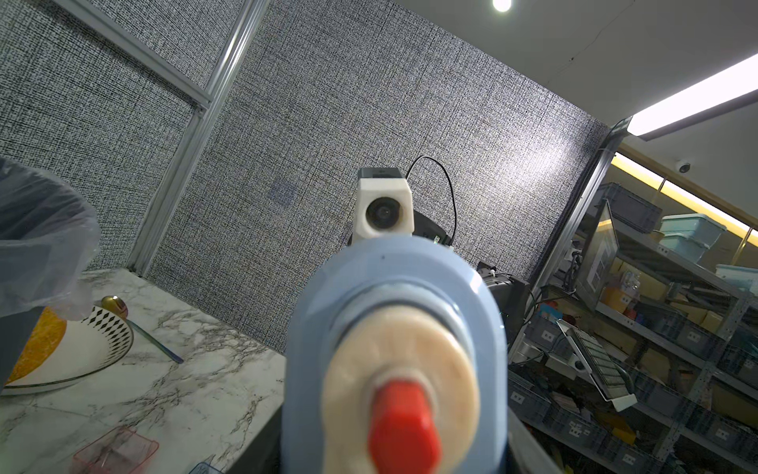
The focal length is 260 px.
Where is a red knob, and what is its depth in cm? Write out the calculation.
Location: (404, 438)
Endpoints: (370, 427), (435, 427)
Size in the image = 435 - 370 = 65 px
Real size ≈ 1.1 cm
Depth = focal length * real size / size in the image = 260 * 1.1 / 65 = 4.4 cm
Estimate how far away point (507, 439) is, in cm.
6.4
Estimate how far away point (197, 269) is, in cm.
73.2
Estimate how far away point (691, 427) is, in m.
1.570
